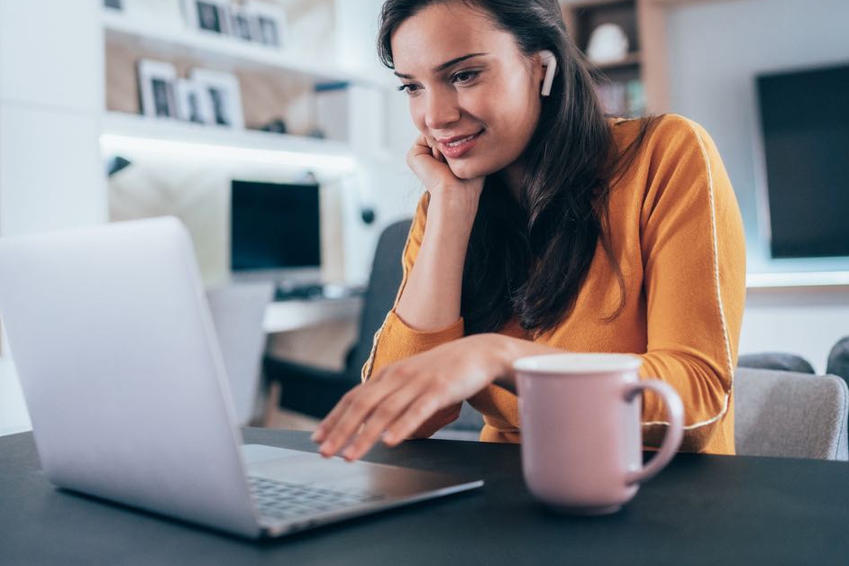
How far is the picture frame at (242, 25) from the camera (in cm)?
455.1
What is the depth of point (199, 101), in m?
4.227
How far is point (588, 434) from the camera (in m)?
0.602
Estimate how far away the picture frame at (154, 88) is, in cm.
405.5
